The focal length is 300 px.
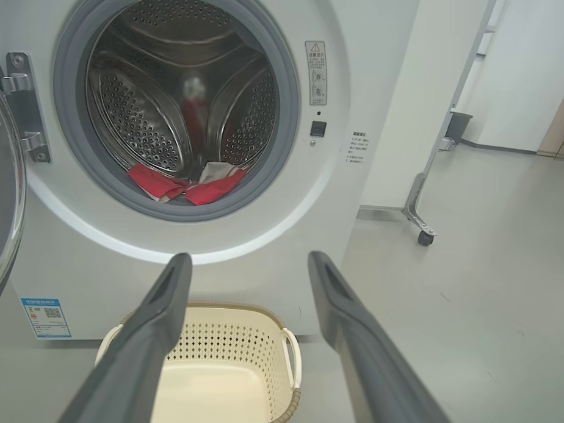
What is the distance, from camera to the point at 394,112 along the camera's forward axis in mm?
1134

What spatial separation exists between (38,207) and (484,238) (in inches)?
63.09

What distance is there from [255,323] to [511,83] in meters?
3.605

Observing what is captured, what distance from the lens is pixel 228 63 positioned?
0.696 m

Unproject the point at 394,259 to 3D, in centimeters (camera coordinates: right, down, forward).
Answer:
(39.8, 17.7, 111.7)

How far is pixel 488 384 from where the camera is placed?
0.684m

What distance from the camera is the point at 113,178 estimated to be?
17.05 inches

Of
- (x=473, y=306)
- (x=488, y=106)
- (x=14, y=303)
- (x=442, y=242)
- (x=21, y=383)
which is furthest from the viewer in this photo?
(x=488, y=106)

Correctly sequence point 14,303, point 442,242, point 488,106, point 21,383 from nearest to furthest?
1. point 21,383
2. point 14,303
3. point 442,242
4. point 488,106

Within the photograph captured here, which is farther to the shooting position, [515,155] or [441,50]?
[515,155]

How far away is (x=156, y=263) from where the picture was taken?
1.599 feet

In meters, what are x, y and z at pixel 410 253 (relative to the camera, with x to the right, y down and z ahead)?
(0.480, 0.163, 1.180)

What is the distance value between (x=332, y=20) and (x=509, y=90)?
351.7 centimetres

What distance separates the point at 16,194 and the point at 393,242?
121.2 cm

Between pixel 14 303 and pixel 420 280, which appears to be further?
pixel 420 280

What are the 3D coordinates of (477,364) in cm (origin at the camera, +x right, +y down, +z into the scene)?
(46.4, 36.5, 73.4)

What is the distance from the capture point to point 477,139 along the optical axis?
3292mm

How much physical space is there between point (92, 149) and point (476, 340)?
98.0 centimetres

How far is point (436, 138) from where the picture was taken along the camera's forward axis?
1.228m

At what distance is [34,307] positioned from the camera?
47.4cm

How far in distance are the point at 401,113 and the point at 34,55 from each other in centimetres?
110.3

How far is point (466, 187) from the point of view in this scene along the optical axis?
6.810 feet

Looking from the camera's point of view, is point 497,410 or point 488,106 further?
point 488,106
